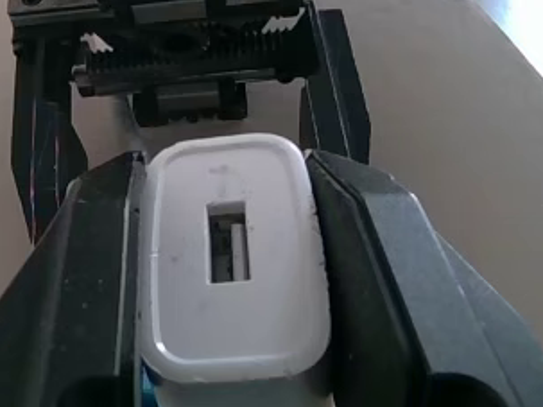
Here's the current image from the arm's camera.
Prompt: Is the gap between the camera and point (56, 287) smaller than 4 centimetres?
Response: Nope

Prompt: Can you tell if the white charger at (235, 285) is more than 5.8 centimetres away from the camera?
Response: Yep

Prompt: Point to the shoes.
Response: No shoes in view

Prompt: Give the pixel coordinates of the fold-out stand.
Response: No fold-out stand in this image

